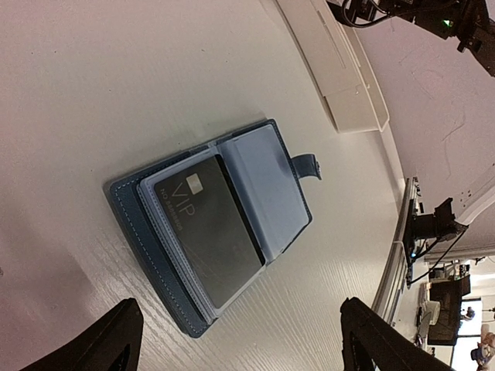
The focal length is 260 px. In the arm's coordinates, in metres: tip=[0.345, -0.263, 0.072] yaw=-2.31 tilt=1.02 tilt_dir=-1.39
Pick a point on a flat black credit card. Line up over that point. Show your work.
Flat black credit card: at (205, 232)
Where the gripper would land: (165, 298)
Offset right in the picture ≈ 0.021 m
Offset up in the picture ≈ 0.039 m
Picture right, in the arm's axes = (cos(yaw), sin(yaw)) = (cos(-2.31), sin(-2.31)) = (-0.674, -0.739)
Picture up, in the arm's axes = (-sin(yaw), cos(yaw)) = (0.739, -0.674)
Move = offset right × picture right + offset up × picture up = 0.021 × (-0.674, -0.739) + 0.039 × (0.739, -0.674) = (0.015, -0.042) m
Target = tip + move = (0.345, -0.263) + (0.015, -0.042) = (0.360, -0.305) m
Distance to move = √(0.015² + (-0.042)²) = 0.045 m
Lined up before the move (within 0.02 m)? 0.045 ≥ 0.02, so no
